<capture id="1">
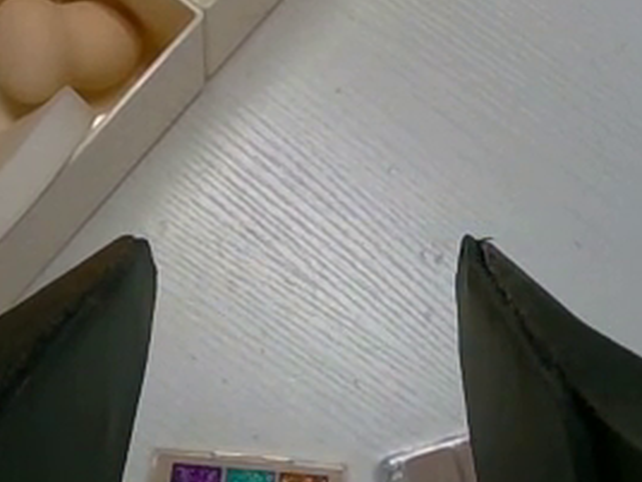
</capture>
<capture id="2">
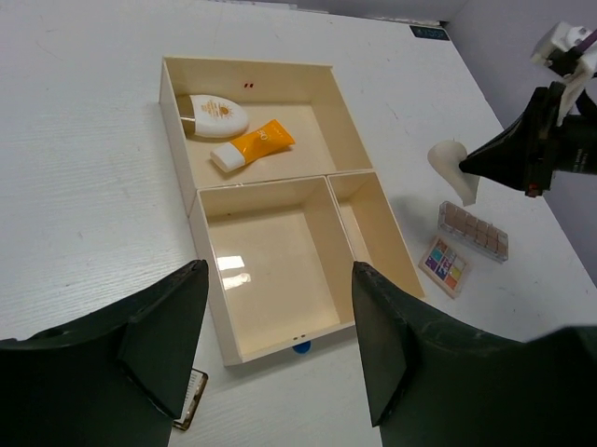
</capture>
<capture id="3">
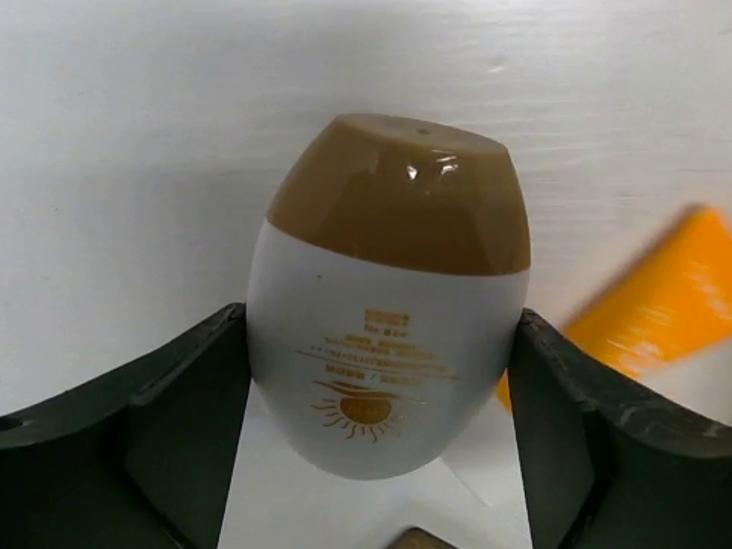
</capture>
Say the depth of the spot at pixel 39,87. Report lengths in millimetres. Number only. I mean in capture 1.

332

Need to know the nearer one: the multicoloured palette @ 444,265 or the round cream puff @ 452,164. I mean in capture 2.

round cream puff

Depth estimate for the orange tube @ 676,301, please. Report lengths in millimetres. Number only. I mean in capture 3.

173

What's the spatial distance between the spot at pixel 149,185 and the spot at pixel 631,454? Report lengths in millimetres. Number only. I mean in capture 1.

314

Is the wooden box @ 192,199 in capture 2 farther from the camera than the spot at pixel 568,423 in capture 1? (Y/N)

Y

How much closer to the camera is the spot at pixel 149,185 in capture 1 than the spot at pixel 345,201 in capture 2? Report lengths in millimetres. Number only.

137

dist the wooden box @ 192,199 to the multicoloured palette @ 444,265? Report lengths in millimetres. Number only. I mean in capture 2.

367

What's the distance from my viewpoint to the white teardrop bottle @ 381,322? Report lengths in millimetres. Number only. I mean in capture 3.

115

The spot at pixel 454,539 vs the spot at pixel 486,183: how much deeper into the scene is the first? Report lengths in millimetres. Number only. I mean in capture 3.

118

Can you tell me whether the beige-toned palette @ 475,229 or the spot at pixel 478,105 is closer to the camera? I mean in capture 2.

beige-toned palette @ 475,229

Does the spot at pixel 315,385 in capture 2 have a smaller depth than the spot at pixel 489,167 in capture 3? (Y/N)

N

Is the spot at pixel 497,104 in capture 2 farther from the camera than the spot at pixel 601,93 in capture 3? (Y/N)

Y

